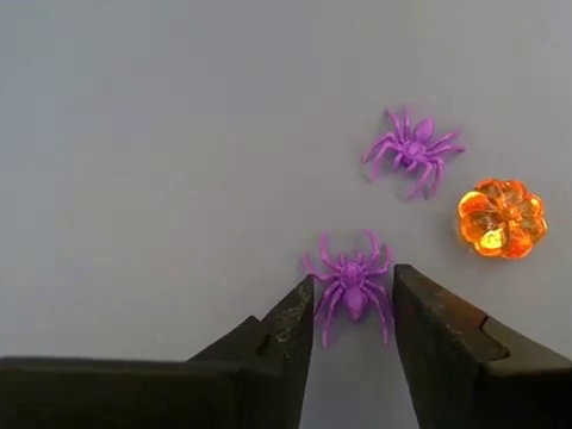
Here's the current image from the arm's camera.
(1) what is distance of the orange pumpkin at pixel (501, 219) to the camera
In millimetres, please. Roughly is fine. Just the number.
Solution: 107
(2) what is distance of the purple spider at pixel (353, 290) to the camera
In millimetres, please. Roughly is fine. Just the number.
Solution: 109
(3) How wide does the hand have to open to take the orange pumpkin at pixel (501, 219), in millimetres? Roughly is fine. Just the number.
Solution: 23
